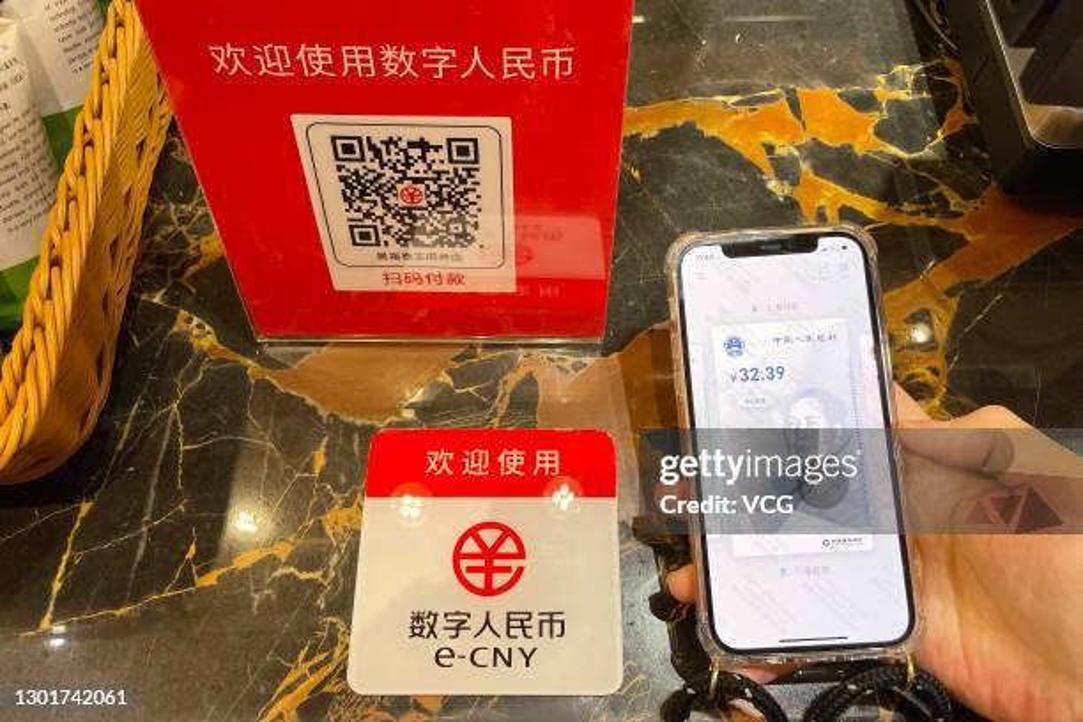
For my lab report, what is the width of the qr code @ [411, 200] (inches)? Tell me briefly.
The span of the qr code @ [411, 200] from edge to edge is 3.0 inches.

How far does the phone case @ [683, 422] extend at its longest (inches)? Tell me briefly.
Lengthwise, the phone case @ [683, 422] comes in at around 5.9 inches.

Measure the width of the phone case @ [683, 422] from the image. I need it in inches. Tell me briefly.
The true width of the phone case @ [683, 422] is 2.9 inches.

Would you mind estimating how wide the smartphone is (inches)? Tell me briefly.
The width of the smartphone is 2.8 inches.

